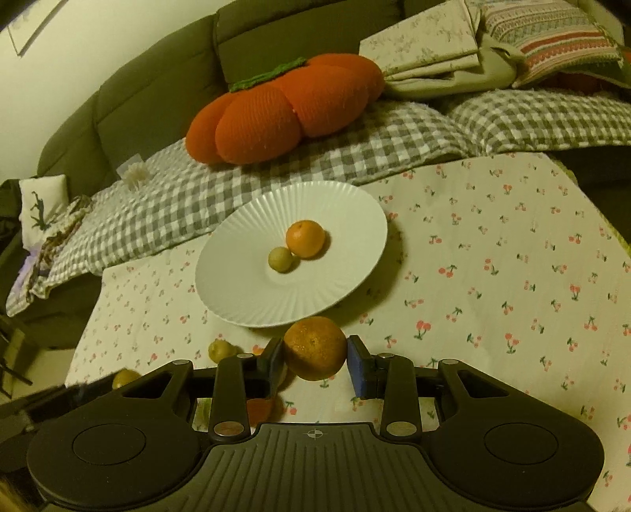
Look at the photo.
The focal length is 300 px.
**Question:** The small green fruit at (280, 259) — how wide is it in reality? [inches]
**Answer:** 1.1

**Question:** Need the closer of the thin cherry-print cloth at (493, 276) and the small green fruit at (280, 259) to the camera.
**Answer:** thin cherry-print cloth

**Question:** What's the length of the vector from the small green fruit at (280, 259) to the thin cherry-print cloth at (493, 276)? [inches]
**Answer:** 8.3

